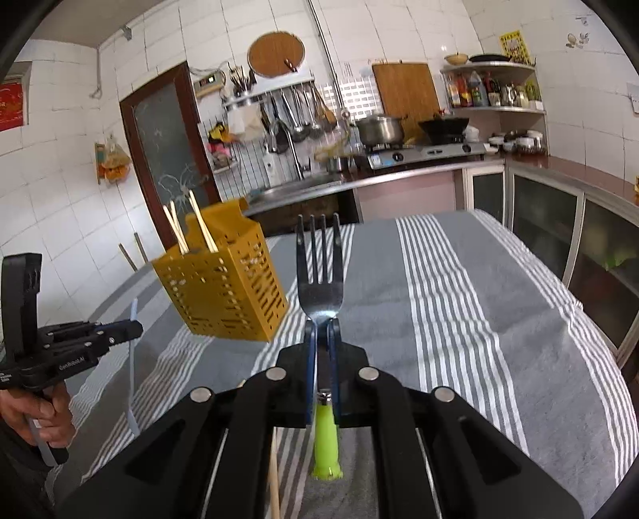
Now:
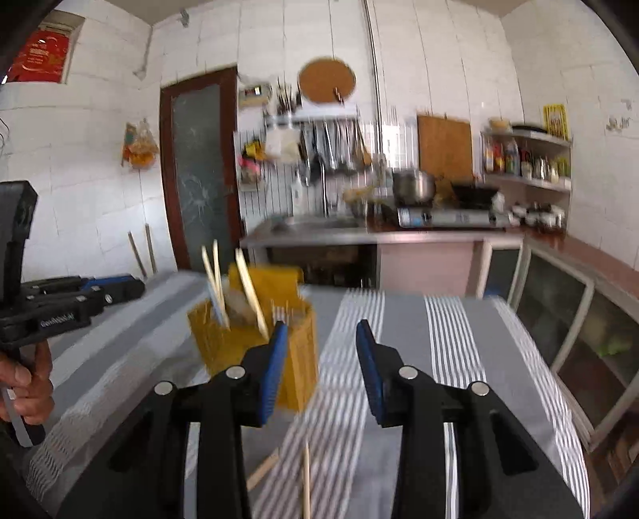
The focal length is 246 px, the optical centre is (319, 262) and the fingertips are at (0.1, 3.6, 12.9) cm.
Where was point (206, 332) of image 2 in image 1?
[168, 272]
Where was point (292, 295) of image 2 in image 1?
[237, 219]
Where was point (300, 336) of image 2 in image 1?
[240, 244]
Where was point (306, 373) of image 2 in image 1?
[265, 294]
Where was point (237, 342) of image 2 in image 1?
[193, 268]
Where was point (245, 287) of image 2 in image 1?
[202, 230]
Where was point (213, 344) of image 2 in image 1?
[179, 286]
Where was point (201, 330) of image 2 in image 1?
[164, 273]
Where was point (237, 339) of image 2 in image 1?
[190, 267]
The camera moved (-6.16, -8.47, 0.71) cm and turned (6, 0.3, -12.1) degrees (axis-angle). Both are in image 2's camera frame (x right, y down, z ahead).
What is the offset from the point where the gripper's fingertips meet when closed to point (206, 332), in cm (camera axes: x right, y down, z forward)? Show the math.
Same point in image 1: (168, 272)
Lens distortion: too large to triangulate
Depth by eye ~ 27.0 cm
Right of the camera ~ -13.9 cm
Down from the camera ~ 8.6 cm
From the fingertips = (right, down, depth) - fingertips = (-13.9, 8.6, 27.0) - (0.1, 3.6, 12.9) = (-14.0, 5.0, 14.1) cm
Between the fingers? no
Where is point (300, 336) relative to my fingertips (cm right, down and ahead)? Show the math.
Same point in image 1: (240, 244)
Lens distortion: small
With the camera's turn undone = (240, 244) rotated by (-6, -0.3, 12.1) degrees = (242, 253)
Disparity in y = 253 - 336 = -83 px
Pixels from centre = 253 - 262 = -9 px
Depth = (focal length * move down - pixels from centre * move ahead) / disparity = (246 * (-8.47) - (-9) * 0.71) / (-83) = (-2083.62 - (-6.39)) / (-83) = -2077.23 / (-83) = 25.0 cm
Right of the camera ~ -2.1 cm
Down from the camera ~ 7.7 cm
From the fingertips = (right, down, depth) - fingertips = (-2.1, 7.7, 25.0) - (0.1, 3.6, 12.9) = (-2.2, 4.1, 12.1) cm
Between the fingers? no
